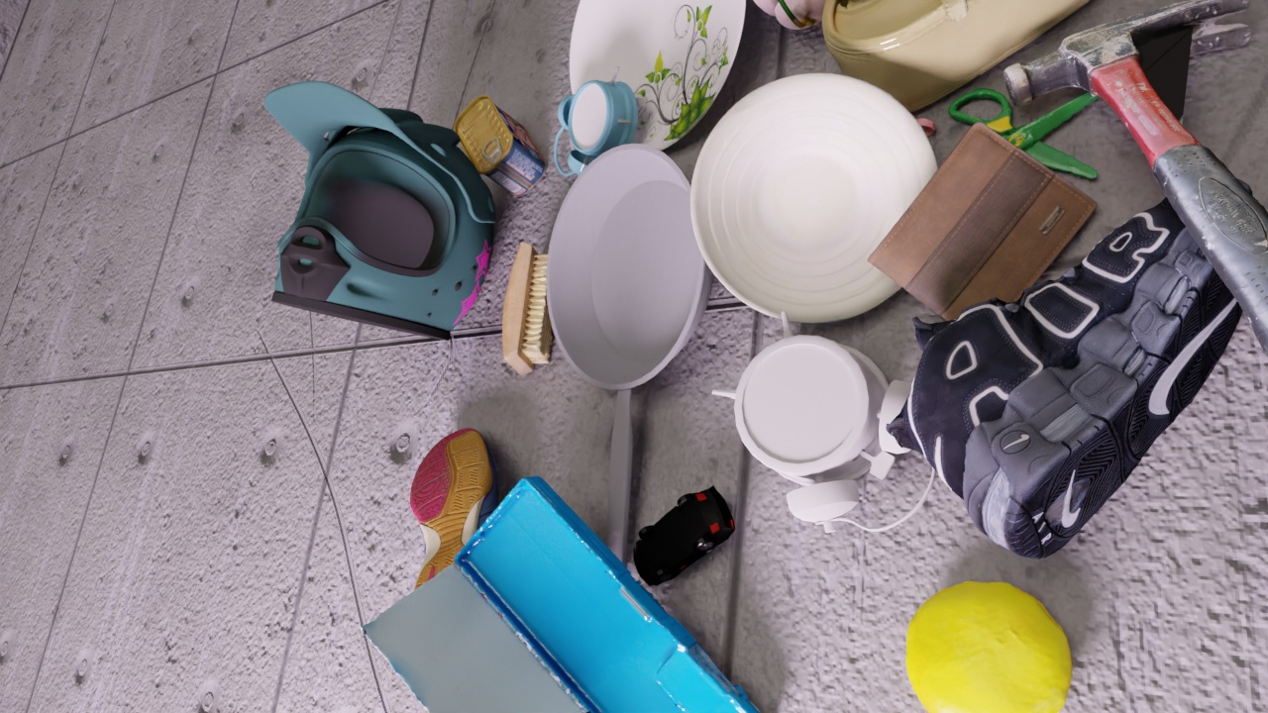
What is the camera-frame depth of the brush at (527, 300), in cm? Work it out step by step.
Edges: (525, 242), (525, 375)
Physical span parallel to the image plane ≈ 12.3 cm
Span in the image = 375 − 242 = 133 px
Focal length ≈ 910 px
Distance = focal length × physical span / span in the image = 910 × 12.3 / 133 = 84.2 cm
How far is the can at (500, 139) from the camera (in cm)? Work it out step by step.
Edges: (461, 111), (535, 184)
Physical span parallel to the image plane ≈ 10.6 cm
Span in the image = √((535 − 461)² + (184 − 111)²) = 104 px
Distance = focal length × physical span / span in the image = 910 × 10.6 / 104 = 92.8 cm
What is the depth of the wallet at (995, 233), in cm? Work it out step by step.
Edges: (1039, 162), (927, 307)
Physical span parallel to the image plane ≈ 12.4 cm
Span in the image = √((1039 − 927)² + (307 − 162)²) = 183 px
Distance = focal length × physical span / span in the image = 910 × 12.4 / 183 = 61.7 cm
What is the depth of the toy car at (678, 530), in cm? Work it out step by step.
Edges: (636, 568), (727, 502)
Physical span parallel to the image plane ≈ 8.4 cm
Span in the image = √((727 − 636)² + (568 − 502)²) = 112 px
Distance = focal length × physical span / span in the image = 910 × 8.4 / 112 = 68.2 cm
